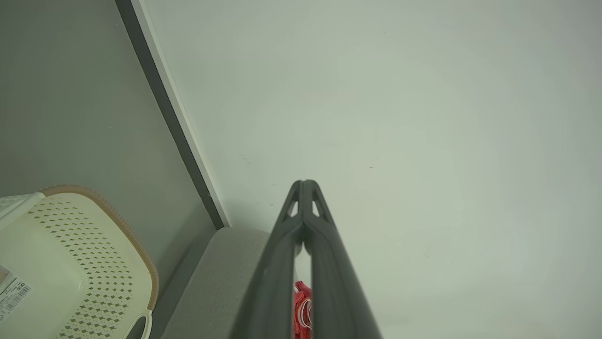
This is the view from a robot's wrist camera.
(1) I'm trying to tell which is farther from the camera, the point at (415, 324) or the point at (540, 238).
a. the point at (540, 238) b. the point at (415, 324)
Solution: b. the point at (415, 324)
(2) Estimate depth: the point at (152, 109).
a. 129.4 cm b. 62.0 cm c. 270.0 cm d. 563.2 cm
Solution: b. 62.0 cm
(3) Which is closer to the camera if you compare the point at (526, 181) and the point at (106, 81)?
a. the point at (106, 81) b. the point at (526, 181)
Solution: a. the point at (106, 81)
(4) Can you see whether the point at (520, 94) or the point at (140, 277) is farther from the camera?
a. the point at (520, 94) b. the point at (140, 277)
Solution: a. the point at (520, 94)
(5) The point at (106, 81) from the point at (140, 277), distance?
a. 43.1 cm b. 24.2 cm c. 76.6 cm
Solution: a. 43.1 cm
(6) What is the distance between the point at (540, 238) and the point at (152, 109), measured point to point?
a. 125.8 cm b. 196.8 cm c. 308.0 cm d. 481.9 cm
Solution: a. 125.8 cm
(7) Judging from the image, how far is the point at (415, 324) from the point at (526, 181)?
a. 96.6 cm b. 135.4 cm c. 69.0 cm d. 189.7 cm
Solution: c. 69.0 cm
